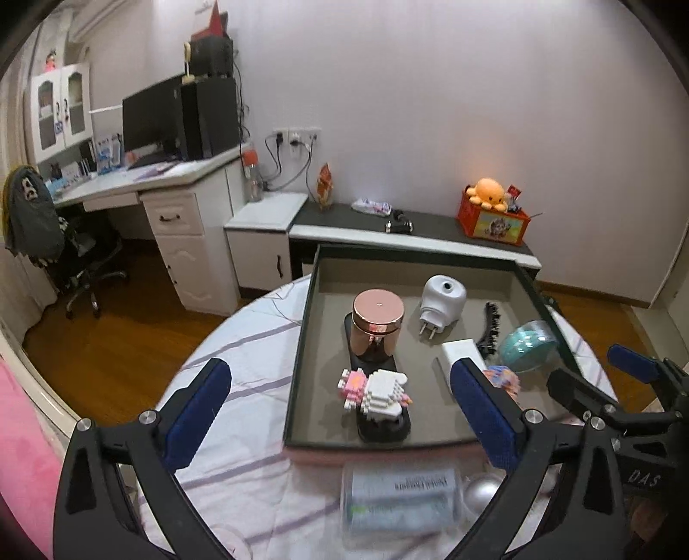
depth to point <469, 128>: 100.6 centimeters
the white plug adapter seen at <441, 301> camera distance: 26.8 centimeters
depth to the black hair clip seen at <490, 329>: 27.5 centimeters
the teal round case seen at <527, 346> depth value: 21.5 centimeters
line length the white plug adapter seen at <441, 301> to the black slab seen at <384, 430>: 14.7 centimeters
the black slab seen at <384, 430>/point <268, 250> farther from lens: point <268, 250>
